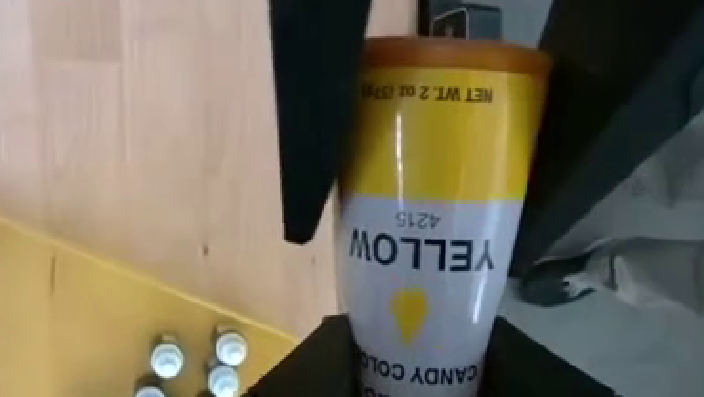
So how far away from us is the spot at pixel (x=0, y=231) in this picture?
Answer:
around 34.9 cm
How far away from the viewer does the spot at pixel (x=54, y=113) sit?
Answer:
around 35.8 cm
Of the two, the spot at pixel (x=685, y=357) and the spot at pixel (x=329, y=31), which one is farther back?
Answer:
the spot at pixel (x=685, y=357)
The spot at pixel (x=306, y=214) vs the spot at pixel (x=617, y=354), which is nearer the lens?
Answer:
the spot at pixel (x=306, y=214)
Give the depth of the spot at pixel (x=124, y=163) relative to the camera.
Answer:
around 37.0 cm
